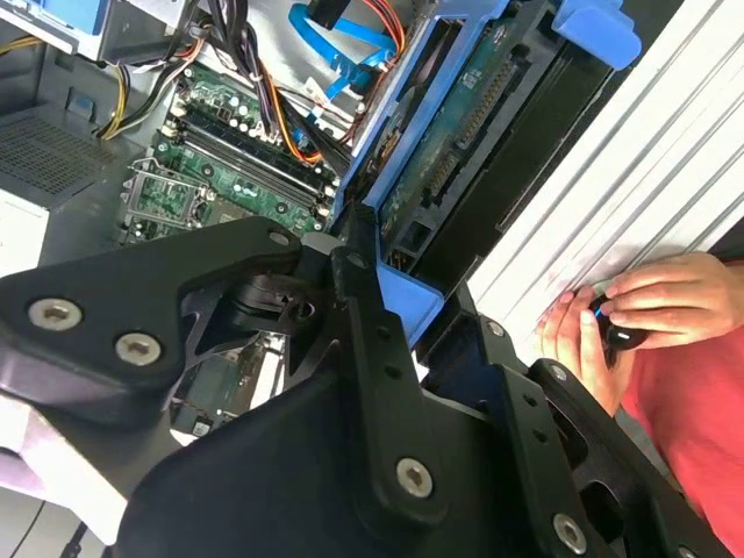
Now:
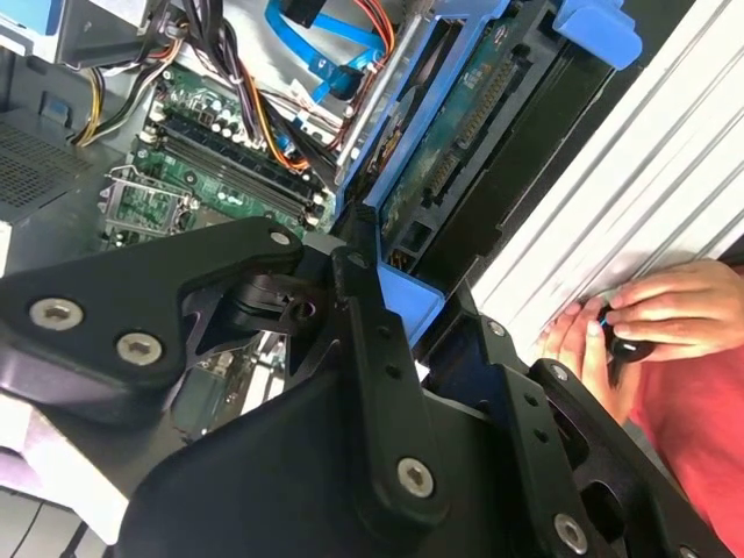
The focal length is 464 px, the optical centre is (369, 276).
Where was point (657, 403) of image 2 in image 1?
[650, 390]
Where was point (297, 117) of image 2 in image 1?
[311, 113]
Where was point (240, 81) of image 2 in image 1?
[259, 79]
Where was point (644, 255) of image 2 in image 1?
[638, 247]
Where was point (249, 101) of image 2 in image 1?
[267, 98]
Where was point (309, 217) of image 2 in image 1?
[320, 208]
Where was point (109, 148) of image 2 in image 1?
[131, 141]
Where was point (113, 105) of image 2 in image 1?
[136, 101]
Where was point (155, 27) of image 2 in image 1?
[182, 28]
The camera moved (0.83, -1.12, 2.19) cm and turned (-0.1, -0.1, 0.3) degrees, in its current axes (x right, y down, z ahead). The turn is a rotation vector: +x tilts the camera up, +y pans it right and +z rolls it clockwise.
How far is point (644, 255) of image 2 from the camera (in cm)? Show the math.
Match in image 1: (638, 247)
Lens distortion: small
With the camera's turn undone = (638, 247) rotated by (0.1, 0.1, -0.3) degrees = (639, 245)
Shift in y = 245 - 255 = -10 px
Pixels from centre = 245 - 276 = -31 px
Depth = (focal length * move down - pixels from centre * move ahead) / shift = (464 * (-1.12) - (-31) * 2.19) / (-10) = (-519.68 - (-67.89)) / (-10) = -451.79 / (-10) = 45.2 cm
